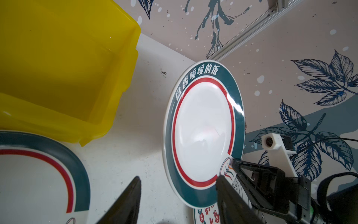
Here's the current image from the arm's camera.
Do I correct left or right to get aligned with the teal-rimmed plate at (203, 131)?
Right
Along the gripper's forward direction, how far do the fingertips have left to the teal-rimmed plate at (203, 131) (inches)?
4.0 in
